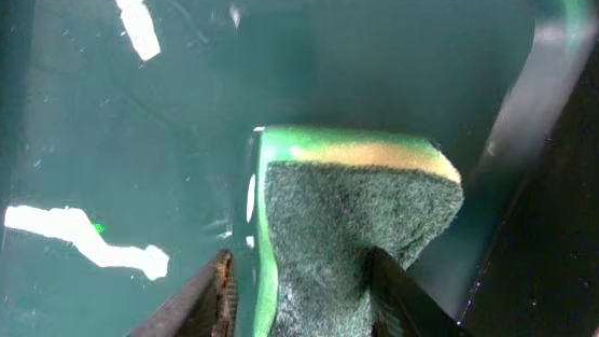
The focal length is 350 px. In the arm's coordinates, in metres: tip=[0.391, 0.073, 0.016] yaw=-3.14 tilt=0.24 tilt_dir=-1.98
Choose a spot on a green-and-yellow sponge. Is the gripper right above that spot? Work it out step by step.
Green-and-yellow sponge: pixel (357, 218)
Going straight down, the gripper lands at: (299, 267)
Error right in the image ~ 0.014 m
Error up in the image ~ 0.017 m
Image right, in the arm's axes = (cos(yaw), sin(yaw)) = (cos(-3.14), sin(-3.14)) = (-1.000, -0.002)
Image up, in the arm's axes = (-sin(yaw), cos(yaw)) = (0.002, -1.000)
Move = error right * image right + error up * image up = 0.014 * (-1.000, -0.002) + 0.017 * (0.002, -1.000) = (-0.014, -0.017) m
New position = tip + move = (0.391, 0.073) + (-0.014, -0.017) = (0.377, 0.056) m
Length of the move = sqrt((-0.014)**2 + (-0.017)**2) = 0.022 m
Lined up (within 0.02 m)? 0.022 >= 0.02, so no
